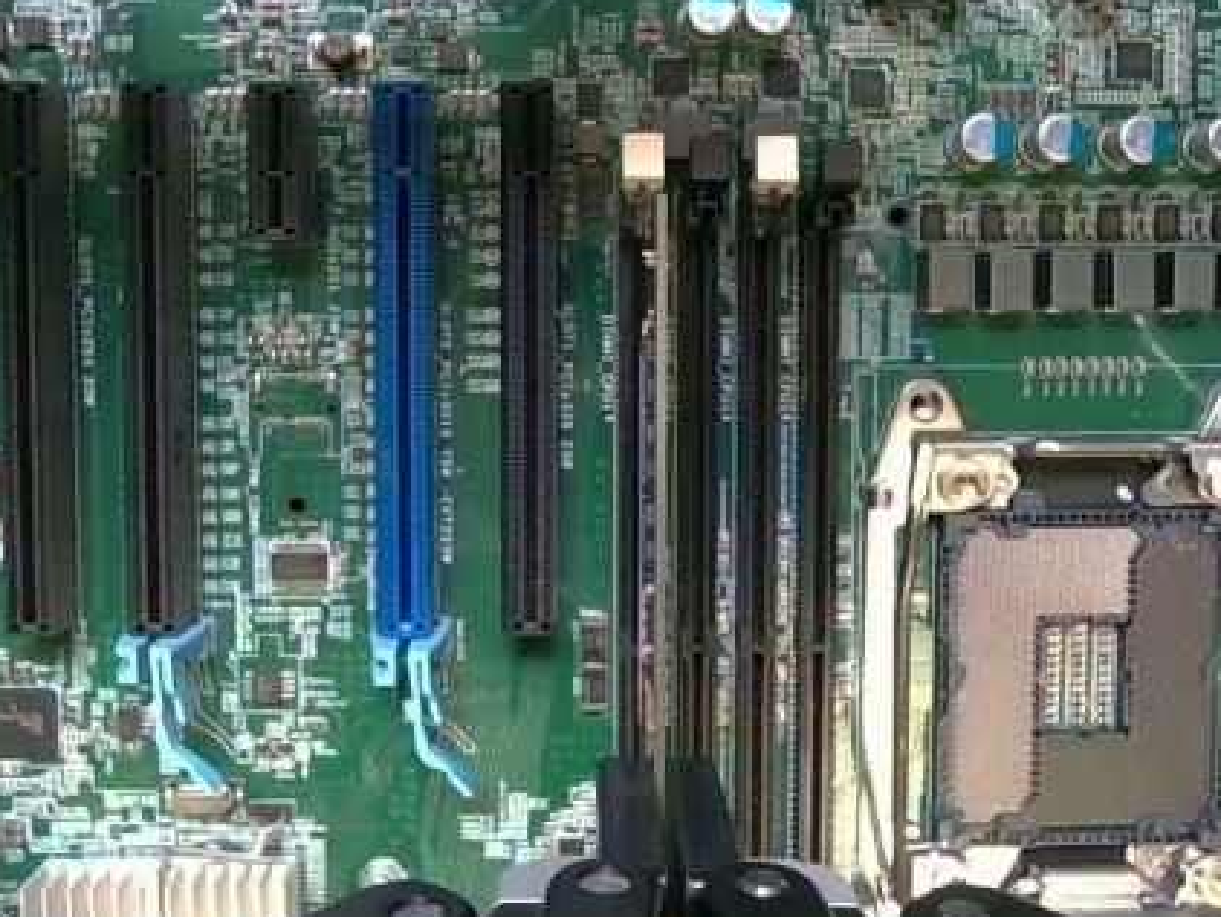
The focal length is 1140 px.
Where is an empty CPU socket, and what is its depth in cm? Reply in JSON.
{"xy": [1080, 660], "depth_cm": 19.7}
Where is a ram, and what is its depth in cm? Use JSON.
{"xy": [669, 527], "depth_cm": 19.4}
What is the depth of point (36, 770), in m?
0.195
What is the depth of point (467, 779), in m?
0.187
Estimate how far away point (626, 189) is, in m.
0.178
